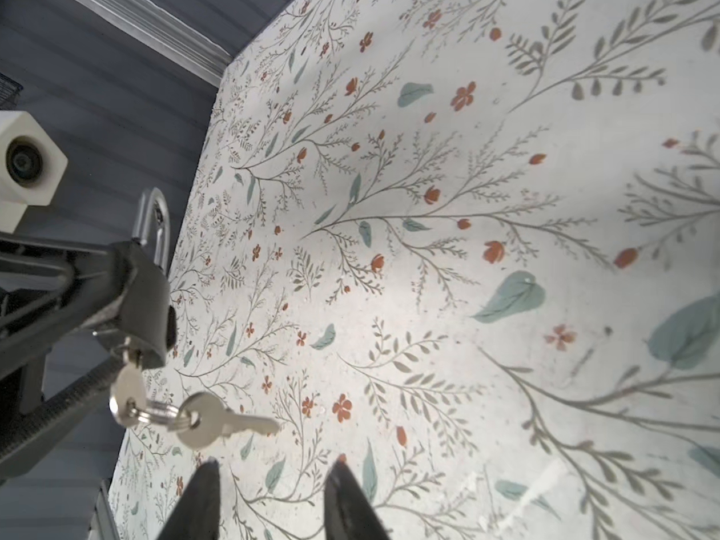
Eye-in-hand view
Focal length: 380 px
The distance from the surface at (466,420) to the surface at (521,261) is 77 millimetres.
From the look of it, the surface at (466,420) is 204 millimetres from the camera.
For the surface at (695,170) versus the surface at (261,173), the deeper object is the surface at (261,173).
The estimated distance from the surface at (99,287) to the surface at (261,173) is 365 millimetres.
The surface at (285,250) sits 358 millimetres from the camera.
